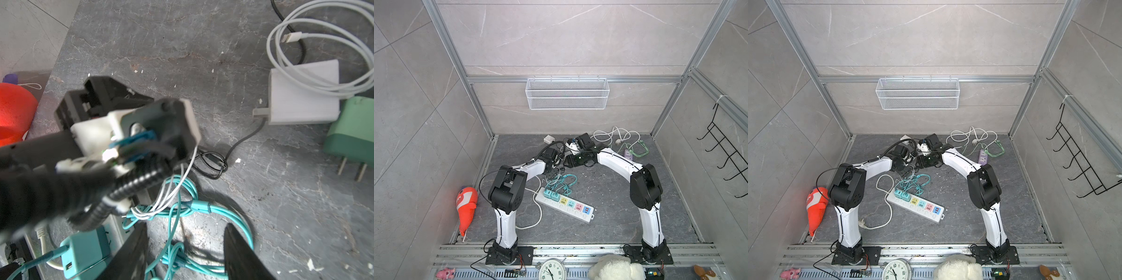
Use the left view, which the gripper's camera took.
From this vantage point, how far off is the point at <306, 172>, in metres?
~0.157 m
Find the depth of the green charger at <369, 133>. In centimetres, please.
~12.1 cm
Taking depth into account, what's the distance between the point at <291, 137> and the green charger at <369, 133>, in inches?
~2.1 in
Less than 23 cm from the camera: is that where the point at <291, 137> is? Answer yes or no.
yes
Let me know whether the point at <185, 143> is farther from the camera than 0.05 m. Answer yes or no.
yes
